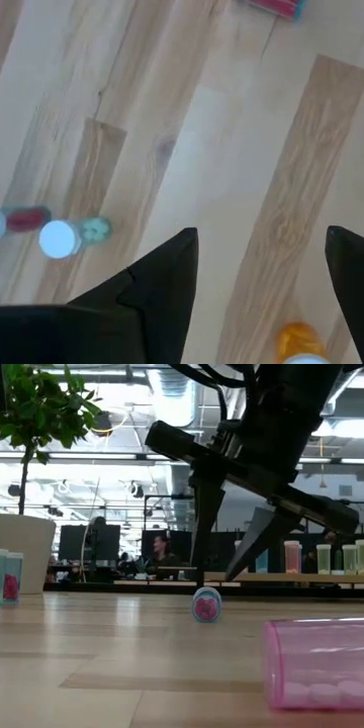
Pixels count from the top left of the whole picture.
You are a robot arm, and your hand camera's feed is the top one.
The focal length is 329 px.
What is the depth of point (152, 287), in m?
0.066
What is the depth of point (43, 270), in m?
0.290
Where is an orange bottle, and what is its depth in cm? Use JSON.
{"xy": [299, 344], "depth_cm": 24.3}
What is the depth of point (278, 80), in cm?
27.5
